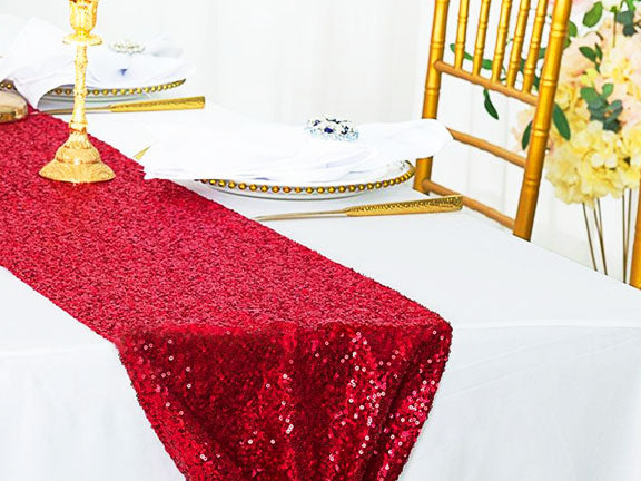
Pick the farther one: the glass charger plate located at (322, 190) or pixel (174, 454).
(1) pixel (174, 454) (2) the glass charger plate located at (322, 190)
(2) the glass charger plate located at (322, 190)
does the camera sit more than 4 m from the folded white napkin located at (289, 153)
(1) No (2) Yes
(1) No
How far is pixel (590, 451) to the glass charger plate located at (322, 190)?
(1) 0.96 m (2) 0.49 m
(2) 0.49 m
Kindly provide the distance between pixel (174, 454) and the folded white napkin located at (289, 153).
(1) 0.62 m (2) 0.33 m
(1) 0.62 m
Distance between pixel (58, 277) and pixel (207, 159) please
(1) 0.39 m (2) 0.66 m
(1) 0.39 m
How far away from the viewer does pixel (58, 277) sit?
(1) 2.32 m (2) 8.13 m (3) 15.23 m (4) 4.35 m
(1) 2.32 m
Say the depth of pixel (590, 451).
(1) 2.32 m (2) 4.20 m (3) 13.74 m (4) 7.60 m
(1) 2.32 m
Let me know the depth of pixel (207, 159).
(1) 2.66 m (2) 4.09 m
(1) 2.66 m
